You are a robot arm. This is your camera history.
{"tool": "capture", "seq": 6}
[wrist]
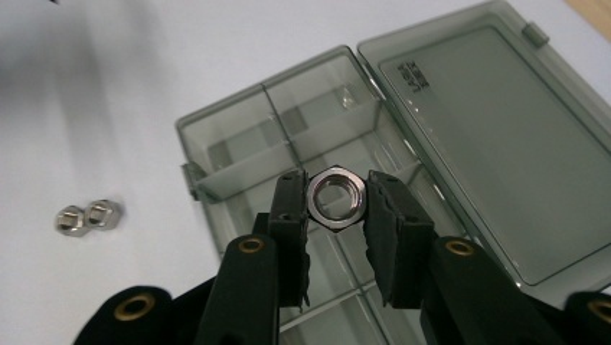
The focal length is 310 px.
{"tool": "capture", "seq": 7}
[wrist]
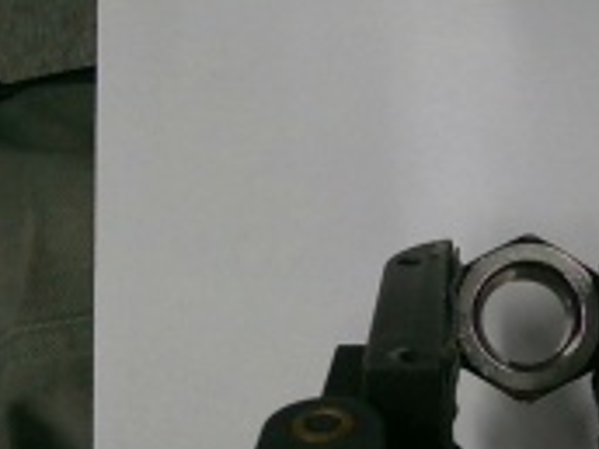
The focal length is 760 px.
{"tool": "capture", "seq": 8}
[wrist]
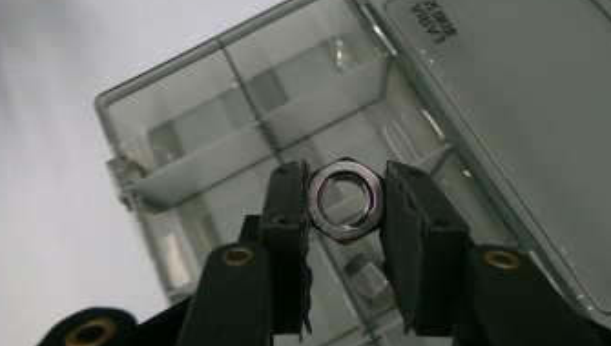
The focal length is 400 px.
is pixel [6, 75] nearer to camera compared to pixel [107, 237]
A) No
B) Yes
A) No
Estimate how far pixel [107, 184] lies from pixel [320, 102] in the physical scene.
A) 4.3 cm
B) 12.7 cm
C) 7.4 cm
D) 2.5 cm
B) 12.7 cm
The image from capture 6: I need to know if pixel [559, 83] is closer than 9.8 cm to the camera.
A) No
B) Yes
A) No
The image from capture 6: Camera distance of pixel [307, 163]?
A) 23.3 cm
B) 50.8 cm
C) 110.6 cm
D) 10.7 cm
A) 23.3 cm
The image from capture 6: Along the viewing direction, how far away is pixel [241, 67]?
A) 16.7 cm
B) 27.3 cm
B) 27.3 cm
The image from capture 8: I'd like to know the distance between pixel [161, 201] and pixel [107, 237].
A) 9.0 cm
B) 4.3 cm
B) 4.3 cm
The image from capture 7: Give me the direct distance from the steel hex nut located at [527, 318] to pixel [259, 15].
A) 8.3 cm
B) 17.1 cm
A) 8.3 cm
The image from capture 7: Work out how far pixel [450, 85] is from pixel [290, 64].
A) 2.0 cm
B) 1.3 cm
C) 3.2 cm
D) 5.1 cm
C) 3.2 cm
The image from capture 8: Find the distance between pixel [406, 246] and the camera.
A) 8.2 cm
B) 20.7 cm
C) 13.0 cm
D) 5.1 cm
A) 8.2 cm
